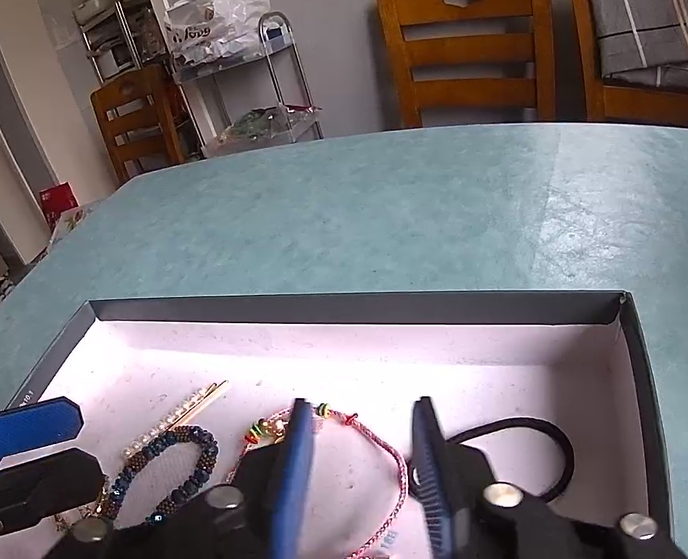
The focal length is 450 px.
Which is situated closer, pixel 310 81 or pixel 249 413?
pixel 249 413

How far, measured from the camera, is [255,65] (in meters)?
1.222

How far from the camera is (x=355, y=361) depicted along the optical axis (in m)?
0.207

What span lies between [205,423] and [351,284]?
0.116m

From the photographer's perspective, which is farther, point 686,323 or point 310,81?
point 310,81

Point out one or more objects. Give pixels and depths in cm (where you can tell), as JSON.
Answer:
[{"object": "shallow dark grey tray", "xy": [364, 311], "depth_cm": 19.1}, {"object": "dark blue beaded bracelet", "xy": [175, 468]}, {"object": "pink cord bracelet", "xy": [393, 482]}, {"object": "black hair tie", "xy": [553, 446]}]

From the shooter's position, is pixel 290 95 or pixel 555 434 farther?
pixel 290 95

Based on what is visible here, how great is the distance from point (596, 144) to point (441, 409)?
296mm

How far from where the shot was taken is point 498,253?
0.252m

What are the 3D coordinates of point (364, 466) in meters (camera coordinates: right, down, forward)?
(0.008, 0.073, 0.164)

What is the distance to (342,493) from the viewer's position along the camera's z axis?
15.7 cm

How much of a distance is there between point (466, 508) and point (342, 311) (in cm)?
12.6

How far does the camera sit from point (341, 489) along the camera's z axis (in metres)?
0.158

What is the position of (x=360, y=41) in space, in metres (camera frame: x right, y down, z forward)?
(0.039, -0.644, 1.092)

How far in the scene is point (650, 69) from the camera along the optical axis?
68.7 centimetres

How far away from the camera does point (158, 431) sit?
0.661 feet

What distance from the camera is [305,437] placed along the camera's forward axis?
4.03 inches

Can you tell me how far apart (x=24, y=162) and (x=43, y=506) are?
2638mm
